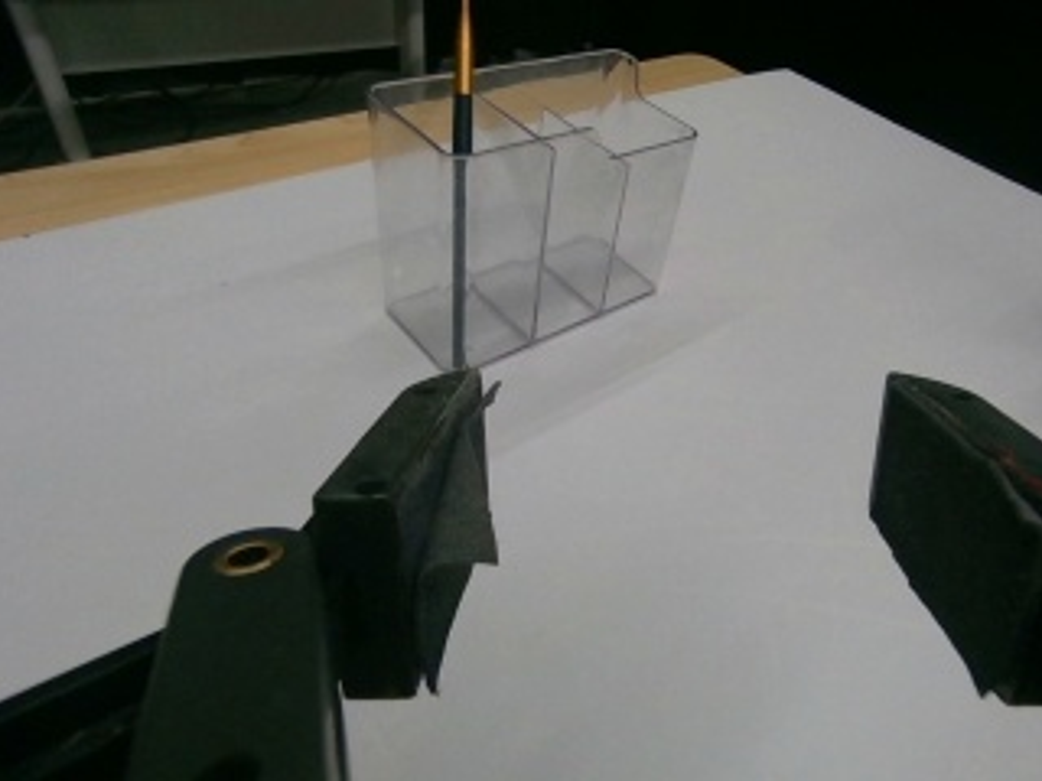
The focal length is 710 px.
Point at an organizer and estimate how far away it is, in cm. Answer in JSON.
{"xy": [522, 222], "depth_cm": 26.6}
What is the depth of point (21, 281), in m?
0.30
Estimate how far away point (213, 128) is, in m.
1.72
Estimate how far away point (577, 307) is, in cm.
32.6
